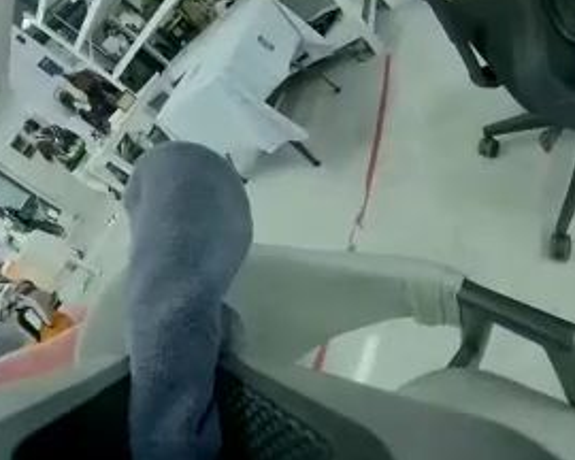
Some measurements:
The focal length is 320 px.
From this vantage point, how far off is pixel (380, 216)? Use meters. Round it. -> 1.18
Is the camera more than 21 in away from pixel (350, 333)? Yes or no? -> yes
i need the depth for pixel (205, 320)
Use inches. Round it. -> 4
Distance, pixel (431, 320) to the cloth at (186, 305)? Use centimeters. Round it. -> 32
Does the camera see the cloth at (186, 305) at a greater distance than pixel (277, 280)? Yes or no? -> no
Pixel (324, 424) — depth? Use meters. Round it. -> 0.07
